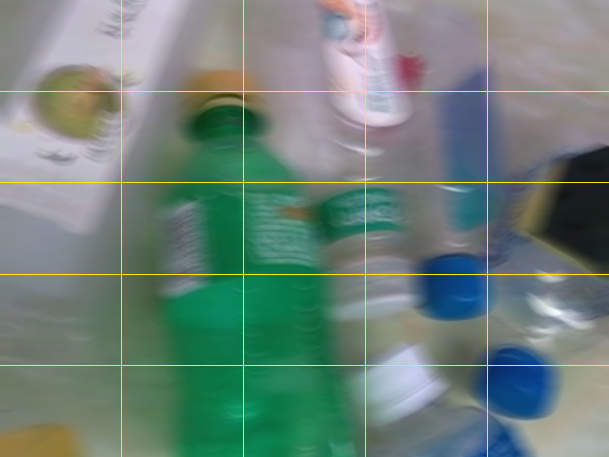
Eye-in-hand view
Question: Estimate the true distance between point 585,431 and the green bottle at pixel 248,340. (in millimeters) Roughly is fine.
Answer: 211

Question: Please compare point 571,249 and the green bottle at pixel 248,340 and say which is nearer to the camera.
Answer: green bottle at pixel 248,340

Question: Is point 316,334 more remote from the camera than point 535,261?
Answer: no

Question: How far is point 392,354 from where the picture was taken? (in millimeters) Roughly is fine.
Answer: 221

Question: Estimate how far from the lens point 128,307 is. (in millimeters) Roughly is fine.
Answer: 235

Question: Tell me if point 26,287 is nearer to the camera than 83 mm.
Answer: no

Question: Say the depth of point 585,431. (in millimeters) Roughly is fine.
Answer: 300

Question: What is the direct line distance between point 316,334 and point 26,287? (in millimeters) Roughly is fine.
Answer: 87

